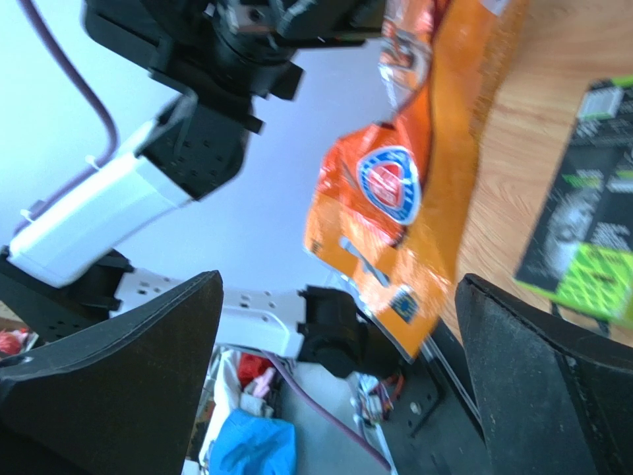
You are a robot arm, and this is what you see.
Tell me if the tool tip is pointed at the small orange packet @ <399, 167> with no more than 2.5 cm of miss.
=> No.
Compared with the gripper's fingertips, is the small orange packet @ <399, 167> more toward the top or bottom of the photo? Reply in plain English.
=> The small orange packet @ <399, 167> is closer to the top edge than the gripper's fingertips.
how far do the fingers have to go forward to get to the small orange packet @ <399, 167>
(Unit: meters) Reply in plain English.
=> Looking down the gripper's axis, the fingertips are behind the small orange packet @ <399, 167> by 0.010 m.
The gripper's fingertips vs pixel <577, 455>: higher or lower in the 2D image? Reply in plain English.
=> The gripper's fingertips are higher in the 2D image.
